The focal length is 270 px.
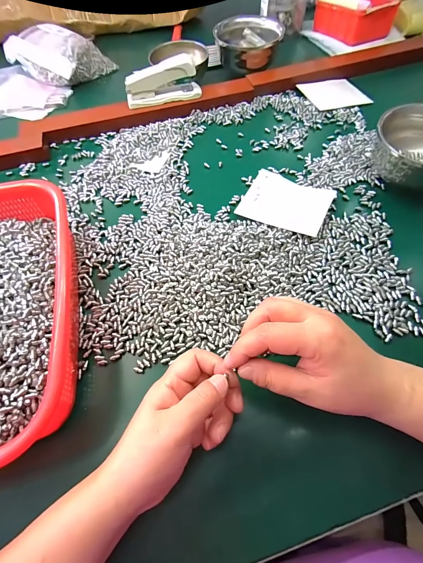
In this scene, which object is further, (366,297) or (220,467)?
(366,297)

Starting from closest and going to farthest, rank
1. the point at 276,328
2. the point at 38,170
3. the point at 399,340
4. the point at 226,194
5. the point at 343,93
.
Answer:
the point at 276,328 → the point at 399,340 → the point at 226,194 → the point at 38,170 → the point at 343,93

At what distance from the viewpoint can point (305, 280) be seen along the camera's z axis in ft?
1.02

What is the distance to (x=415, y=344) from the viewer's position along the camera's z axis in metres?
0.28

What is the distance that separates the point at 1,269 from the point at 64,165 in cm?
22.8

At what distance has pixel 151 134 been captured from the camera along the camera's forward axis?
0.44 m

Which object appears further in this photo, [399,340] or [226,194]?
[226,194]

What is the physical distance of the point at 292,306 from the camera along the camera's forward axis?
0.670 ft

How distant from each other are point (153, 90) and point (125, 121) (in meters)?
0.07

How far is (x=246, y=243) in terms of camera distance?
1.052ft

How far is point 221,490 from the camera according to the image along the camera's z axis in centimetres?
24.4

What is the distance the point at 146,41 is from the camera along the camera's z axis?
67.0 cm

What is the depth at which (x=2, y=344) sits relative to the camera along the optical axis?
246 millimetres

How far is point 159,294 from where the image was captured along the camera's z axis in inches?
12.10

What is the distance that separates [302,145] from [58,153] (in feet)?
1.33

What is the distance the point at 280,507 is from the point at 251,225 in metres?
0.30

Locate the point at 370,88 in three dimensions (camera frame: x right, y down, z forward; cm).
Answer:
(29.6, -35.9, 49.7)

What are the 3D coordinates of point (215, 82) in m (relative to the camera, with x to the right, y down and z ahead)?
(0.007, -0.395, 0.529)

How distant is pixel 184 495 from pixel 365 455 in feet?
0.54

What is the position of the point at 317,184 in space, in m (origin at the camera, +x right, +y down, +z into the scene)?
(0.153, -0.140, 0.384)

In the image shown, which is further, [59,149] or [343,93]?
[343,93]

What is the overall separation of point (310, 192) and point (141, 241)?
0.783ft

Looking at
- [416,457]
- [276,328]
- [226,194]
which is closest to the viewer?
[276,328]
